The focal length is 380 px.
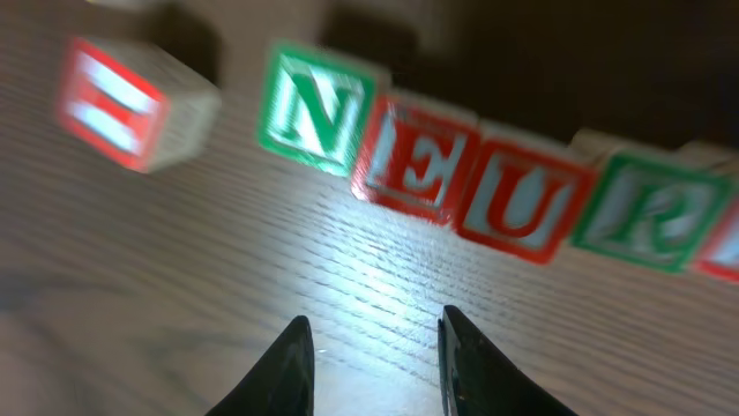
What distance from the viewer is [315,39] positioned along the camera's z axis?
0.127 meters

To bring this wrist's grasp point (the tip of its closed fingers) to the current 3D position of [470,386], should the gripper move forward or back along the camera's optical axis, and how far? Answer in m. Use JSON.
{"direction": "back", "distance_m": 0.027}

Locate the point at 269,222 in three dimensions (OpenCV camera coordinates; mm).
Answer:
(-40, 7, 155)

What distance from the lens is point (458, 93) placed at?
123 mm

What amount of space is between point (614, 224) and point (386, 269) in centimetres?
8.1

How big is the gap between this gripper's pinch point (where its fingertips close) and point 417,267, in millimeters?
58

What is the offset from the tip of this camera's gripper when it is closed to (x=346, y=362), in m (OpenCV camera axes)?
(-0.008, 0.036, 0.076)

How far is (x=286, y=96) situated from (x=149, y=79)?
0.047 meters

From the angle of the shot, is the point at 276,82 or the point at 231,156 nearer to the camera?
the point at 276,82

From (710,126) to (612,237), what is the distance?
2.03 inches

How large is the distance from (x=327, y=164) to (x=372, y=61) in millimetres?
43

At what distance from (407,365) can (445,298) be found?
39 millimetres

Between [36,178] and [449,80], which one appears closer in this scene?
[449,80]

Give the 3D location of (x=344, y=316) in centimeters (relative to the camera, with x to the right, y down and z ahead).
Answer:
(-0.9, 4.7, 16.2)

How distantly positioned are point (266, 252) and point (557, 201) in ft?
0.373

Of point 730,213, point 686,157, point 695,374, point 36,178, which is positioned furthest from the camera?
point 36,178

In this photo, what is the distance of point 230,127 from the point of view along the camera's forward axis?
0.474 feet

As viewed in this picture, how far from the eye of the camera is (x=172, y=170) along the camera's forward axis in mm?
156

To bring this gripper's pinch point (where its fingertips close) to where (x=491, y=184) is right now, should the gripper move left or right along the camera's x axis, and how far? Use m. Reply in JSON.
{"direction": "right", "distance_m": 0.034}

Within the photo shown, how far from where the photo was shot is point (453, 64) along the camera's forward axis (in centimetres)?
12.1

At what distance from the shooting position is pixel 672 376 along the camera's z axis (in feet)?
0.461

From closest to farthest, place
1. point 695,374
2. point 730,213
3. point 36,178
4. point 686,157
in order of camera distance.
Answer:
point 730,213, point 686,157, point 695,374, point 36,178

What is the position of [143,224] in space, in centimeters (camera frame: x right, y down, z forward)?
(-10.1, 0.8, 16.9)

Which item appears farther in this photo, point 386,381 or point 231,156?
point 386,381

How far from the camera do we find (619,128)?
0.117 meters

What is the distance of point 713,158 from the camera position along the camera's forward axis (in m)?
0.114

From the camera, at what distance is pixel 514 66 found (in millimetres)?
117
